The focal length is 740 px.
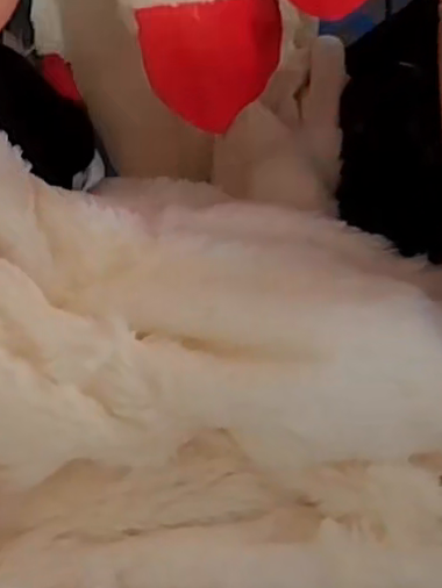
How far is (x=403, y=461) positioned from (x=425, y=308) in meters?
0.076

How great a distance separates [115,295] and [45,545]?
0.349ft

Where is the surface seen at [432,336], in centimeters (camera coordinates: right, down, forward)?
(8.5, 1.6, 32.0)

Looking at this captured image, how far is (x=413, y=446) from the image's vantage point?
292 millimetres

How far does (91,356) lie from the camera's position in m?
0.286

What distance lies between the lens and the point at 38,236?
1.083ft

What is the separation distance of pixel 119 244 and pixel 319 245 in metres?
0.103

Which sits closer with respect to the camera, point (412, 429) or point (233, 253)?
point (412, 429)

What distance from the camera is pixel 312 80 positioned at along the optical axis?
461mm

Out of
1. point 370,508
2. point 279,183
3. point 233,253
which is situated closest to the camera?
point 370,508

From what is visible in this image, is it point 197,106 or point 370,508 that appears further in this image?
point 197,106

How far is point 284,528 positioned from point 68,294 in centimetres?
12.8

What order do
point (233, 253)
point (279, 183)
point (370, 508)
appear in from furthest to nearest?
point (279, 183)
point (233, 253)
point (370, 508)

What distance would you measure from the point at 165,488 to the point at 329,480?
2.59 inches

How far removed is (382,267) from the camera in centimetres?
37.2

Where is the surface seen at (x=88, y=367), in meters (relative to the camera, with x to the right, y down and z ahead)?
(-0.052, 0.028, 0.289)

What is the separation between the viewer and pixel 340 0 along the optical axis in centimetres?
27.7

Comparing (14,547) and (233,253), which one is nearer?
(14,547)

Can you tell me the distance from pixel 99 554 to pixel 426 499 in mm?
124

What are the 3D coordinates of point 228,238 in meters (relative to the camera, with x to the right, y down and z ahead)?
(0.003, -0.027, 0.352)

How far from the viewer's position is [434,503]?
295mm

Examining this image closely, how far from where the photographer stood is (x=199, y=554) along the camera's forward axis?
27.9 centimetres

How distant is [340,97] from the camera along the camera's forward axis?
1.474 ft
